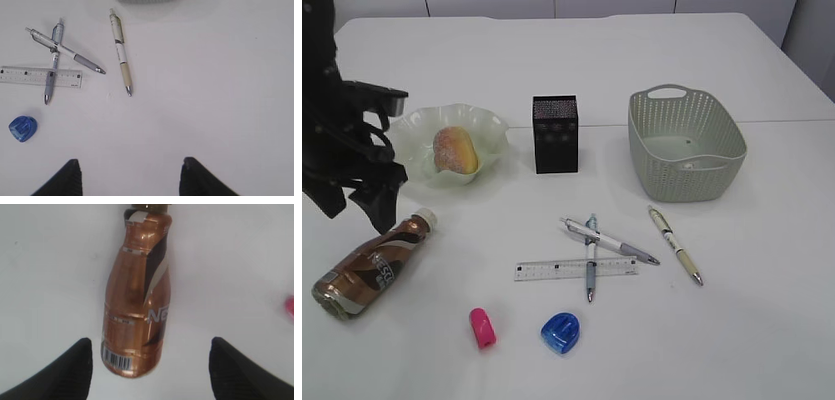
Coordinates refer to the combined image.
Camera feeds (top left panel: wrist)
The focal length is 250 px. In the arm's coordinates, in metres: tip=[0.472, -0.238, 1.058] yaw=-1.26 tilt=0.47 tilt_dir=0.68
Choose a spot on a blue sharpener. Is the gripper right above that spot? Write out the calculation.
Blue sharpener: pixel (22, 128)
Where the gripper would land: (157, 129)
Offset right in the image ≈ -0.222 m
Offset up in the image ≈ 0.002 m
Image right, in the arm's axes = (cos(yaw), sin(yaw)) = (cos(-1.26), sin(-1.26)) = (0.306, -0.952)
Image up, in the arm's axes = (-sin(yaw), cos(yaw)) = (0.952, 0.306)
Move = offset right × image right + offset up × image up = -0.222 × (0.306, -0.952) + 0.002 × (0.952, 0.306) = (-0.066, 0.212) m
New position = tip + move = (0.472, -0.238) + (-0.066, 0.212) = (0.406, -0.026) m
Length of the move = √((-0.066)² + 0.212²) = 0.222 m
Lined up (within 0.02 m)? 0.222 ≥ 0.02, so no
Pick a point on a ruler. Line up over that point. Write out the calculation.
Ruler: pixel (40, 76)
Where the gripper would land: (157, 129)
Offset right in the image ≈ -0.199 m
Offset up in the image ≈ 0.089 m
Image right, in the arm's axes = (cos(yaw), sin(yaw)) = (cos(-1.26), sin(-1.26)) = (0.306, -0.952)
Image up, in the arm's axes = (-sin(yaw), cos(yaw)) = (0.952, 0.306)
Move = offset right × image right + offset up × image up = -0.199 × (0.306, -0.952) + 0.089 × (0.952, 0.306) = (0.024, 0.217) m
New position = tip + move = (0.472, -0.238) + (0.024, 0.217) = (0.496, -0.021) m
Length of the move = √(0.024² + 0.217²) = 0.218 m
Already lined up (within 0.02 m)? 0.218 ≥ 0.02, so no
